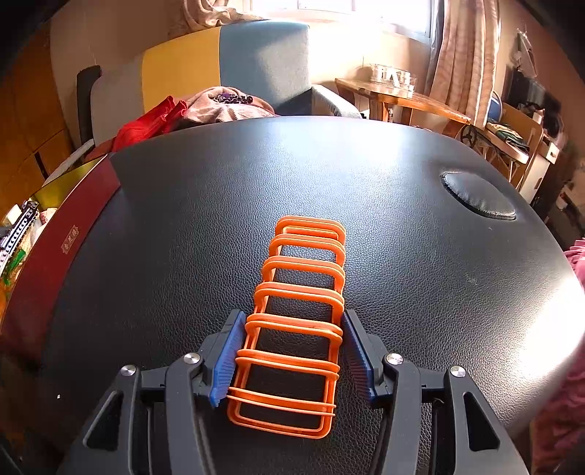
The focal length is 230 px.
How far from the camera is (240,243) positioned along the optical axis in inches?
6.79

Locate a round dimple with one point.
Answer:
(479, 197)

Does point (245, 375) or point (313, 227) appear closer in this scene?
point (245, 375)

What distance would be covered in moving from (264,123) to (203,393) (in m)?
0.428

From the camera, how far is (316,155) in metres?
0.274

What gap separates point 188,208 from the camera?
0.671 ft

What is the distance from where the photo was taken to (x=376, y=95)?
60.4 centimetres

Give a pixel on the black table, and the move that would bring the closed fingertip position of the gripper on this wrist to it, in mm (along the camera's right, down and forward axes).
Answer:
(219,205), offset (-70, -86, 77)

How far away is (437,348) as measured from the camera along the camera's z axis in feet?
0.371

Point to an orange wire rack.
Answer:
[304,289]

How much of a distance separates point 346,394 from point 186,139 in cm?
44.6

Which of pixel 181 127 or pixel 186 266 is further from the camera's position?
pixel 181 127

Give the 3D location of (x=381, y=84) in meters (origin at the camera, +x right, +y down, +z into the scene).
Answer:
(0.504, -0.963, 0.908)

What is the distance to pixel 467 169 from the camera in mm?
290

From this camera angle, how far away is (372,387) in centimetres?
6.7

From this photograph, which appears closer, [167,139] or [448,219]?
[448,219]

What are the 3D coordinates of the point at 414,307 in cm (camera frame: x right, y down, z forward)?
(8.3, 3.5, 13.3)

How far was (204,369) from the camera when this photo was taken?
0.073m

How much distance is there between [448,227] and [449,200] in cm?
6.1

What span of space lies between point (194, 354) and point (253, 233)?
117 mm
